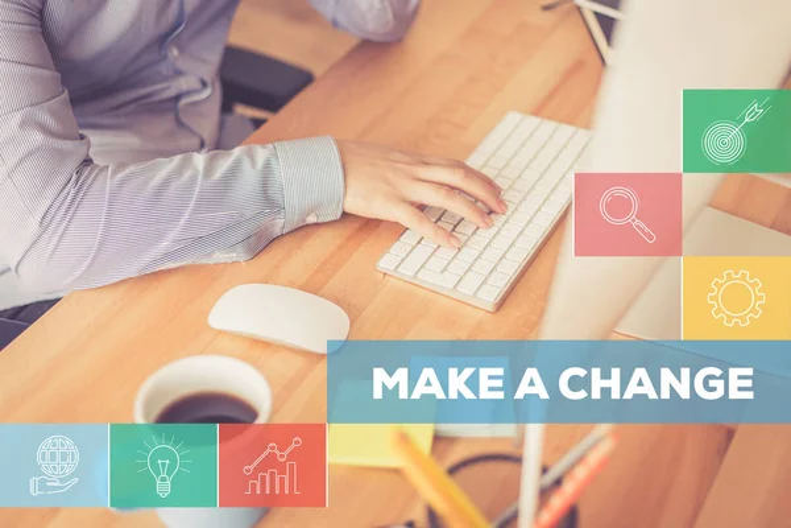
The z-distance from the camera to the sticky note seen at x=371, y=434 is 94.0 cm.
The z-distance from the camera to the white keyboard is 109.2 cm.
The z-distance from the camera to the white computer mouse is 100.9 cm.
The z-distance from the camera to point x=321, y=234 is 111.5 cm.
